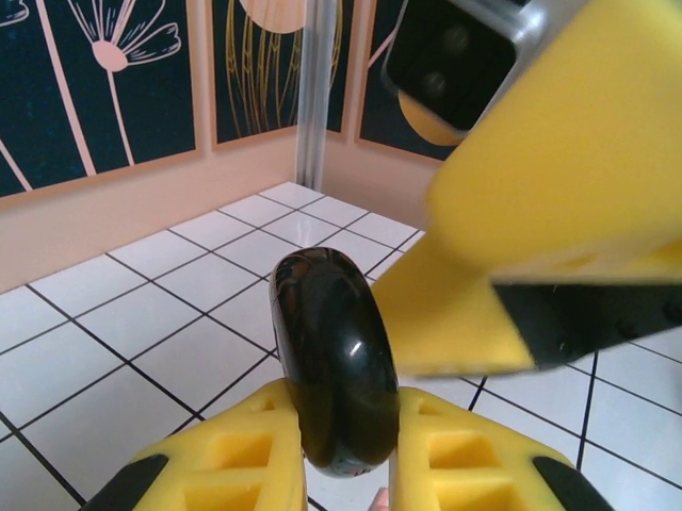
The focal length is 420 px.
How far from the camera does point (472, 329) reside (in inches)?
5.17

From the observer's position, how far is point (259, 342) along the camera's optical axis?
0.46 metres

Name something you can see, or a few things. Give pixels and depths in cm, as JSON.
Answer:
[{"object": "glossy black oval charging case", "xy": [336, 362], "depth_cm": 7.0}]

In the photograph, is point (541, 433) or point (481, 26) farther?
point (541, 433)

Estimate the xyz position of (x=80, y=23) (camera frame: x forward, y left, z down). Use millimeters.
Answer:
(453, 281, -254)

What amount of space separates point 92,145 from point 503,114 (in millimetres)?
571

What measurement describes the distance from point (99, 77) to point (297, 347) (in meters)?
0.55

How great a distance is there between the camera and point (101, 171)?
20.93 inches

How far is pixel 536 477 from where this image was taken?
0.189 ft

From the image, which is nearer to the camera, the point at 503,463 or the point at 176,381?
the point at 503,463

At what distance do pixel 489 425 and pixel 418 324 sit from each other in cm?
5.7

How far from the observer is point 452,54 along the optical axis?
0.459 ft

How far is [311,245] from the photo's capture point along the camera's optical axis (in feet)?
2.15

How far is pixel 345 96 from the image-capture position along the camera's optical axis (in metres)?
0.80

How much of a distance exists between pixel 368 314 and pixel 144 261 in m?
0.56

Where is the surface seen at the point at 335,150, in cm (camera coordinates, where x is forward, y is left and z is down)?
(85.7, 0.8, -21.8)

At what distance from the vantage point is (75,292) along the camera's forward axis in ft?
1.64

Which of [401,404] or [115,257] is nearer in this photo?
[401,404]
